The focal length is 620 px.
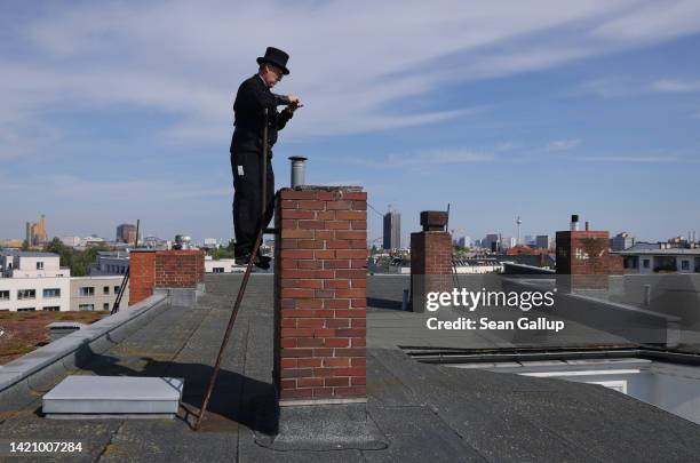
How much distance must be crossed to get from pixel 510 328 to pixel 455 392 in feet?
17.5

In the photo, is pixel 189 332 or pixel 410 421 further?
pixel 189 332

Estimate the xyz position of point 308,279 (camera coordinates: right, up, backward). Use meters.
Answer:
(-0.28, -0.32, -4.08)

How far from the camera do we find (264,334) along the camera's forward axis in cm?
874

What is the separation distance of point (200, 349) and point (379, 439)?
3964 millimetres

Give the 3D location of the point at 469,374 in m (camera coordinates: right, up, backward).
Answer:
(1.29, -1.54, -6.65)

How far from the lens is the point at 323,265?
4.10 metres

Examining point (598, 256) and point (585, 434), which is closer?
point (585, 434)

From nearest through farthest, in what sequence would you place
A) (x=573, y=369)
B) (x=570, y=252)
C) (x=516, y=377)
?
(x=516, y=377)
(x=573, y=369)
(x=570, y=252)

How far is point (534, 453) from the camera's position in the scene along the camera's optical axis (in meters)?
3.98

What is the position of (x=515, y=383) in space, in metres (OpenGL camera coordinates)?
(1.67, -1.53, -6.21)

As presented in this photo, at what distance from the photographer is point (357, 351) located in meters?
4.14

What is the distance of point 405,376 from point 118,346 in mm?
3491

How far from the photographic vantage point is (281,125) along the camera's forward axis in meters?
4.61

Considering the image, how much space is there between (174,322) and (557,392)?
614 cm

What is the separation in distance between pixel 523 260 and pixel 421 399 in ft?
148

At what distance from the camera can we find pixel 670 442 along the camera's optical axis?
4.39 m

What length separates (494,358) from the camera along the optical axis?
8469 millimetres

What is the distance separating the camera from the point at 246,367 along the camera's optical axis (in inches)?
250

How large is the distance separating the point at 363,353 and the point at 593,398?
272 centimetres

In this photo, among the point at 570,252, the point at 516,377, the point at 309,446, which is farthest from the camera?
the point at 570,252

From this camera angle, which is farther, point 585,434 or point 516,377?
point 516,377

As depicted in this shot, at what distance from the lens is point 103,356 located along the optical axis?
22.1ft
